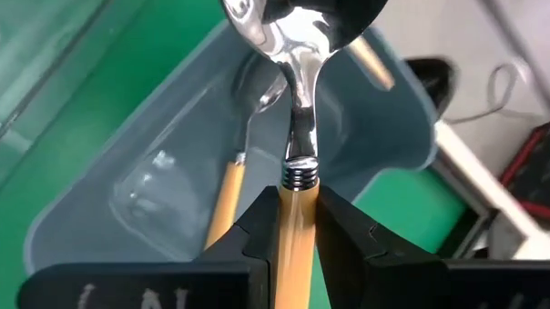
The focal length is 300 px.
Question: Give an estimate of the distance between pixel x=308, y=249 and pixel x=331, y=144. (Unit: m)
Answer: 0.155 m

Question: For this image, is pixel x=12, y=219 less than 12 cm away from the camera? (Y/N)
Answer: N

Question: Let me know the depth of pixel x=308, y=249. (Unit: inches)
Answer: 3.8 in

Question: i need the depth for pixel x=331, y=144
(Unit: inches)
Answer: 9.6 in

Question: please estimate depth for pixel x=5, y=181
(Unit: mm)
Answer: 186 mm

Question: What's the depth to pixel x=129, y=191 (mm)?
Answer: 206 mm

